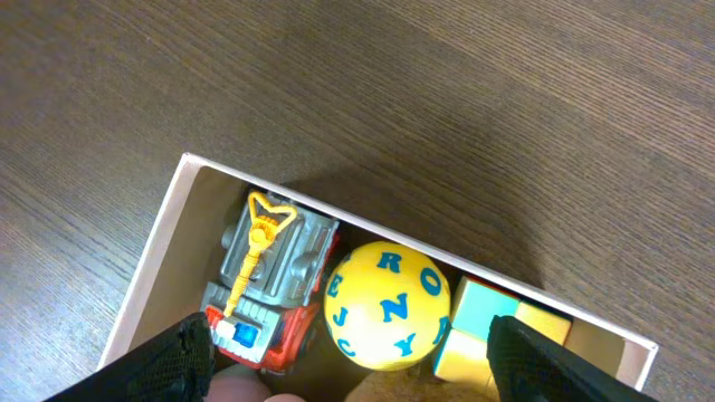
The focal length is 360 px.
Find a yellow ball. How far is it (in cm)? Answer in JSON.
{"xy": [385, 305], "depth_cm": 16.6}
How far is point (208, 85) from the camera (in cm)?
26.8
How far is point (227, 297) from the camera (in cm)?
17.2
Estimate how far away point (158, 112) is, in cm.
27.3
